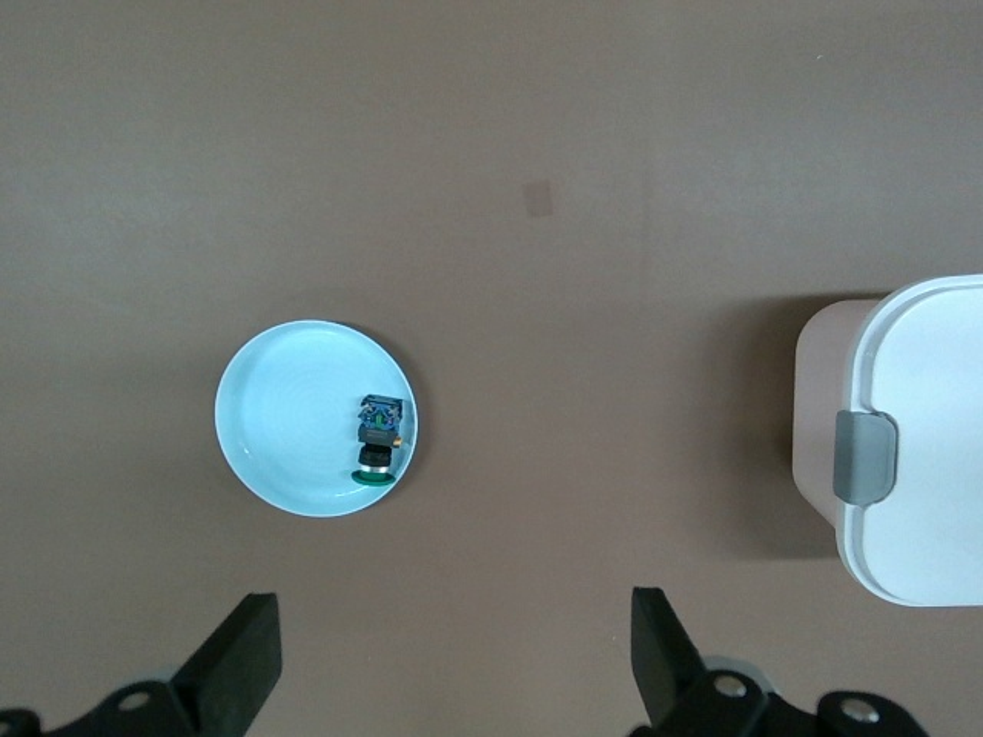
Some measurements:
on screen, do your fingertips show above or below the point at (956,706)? Above.
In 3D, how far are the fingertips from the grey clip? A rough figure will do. 0.35 meters.
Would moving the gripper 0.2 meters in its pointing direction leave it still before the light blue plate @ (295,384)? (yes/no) Yes.
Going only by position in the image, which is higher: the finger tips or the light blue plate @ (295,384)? The light blue plate @ (295,384).
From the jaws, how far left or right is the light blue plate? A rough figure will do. Left 0.18 meters.
